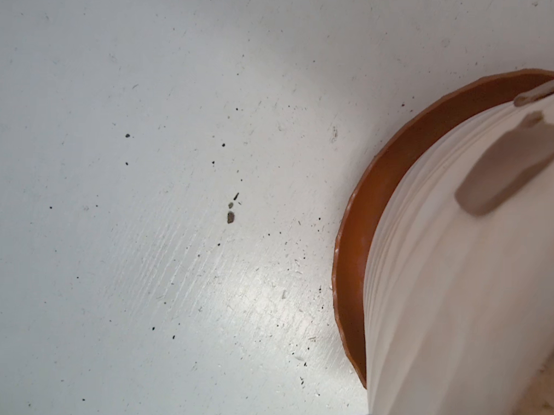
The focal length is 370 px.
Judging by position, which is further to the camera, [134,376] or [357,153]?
[134,376]

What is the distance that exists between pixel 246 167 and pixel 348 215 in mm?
56

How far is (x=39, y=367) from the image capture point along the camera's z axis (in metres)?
0.227

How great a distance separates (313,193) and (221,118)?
0.056 meters

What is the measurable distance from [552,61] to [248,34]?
0.150 metres

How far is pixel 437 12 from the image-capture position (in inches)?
6.45

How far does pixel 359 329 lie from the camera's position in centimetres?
19.2

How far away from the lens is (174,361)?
21.9 cm

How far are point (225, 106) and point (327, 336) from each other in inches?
4.94

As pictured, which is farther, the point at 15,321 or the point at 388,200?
the point at 15,321

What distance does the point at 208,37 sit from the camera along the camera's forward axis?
0.593ft

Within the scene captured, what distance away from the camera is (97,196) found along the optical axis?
0.204 meters

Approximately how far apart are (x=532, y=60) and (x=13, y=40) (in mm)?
240

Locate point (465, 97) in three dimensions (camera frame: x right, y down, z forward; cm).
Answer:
(9.0, -5.0, 16.1)

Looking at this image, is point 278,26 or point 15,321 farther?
point 15,321

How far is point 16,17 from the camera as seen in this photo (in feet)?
0.628

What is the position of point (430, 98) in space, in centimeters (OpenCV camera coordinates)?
(7.7, -5.1, 17.1)

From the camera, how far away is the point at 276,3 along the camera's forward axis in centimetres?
17.4

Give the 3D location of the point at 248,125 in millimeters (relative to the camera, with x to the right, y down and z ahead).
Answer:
(-11, -37, 186)

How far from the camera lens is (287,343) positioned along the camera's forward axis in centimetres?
20.9

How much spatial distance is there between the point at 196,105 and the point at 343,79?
0.232ft
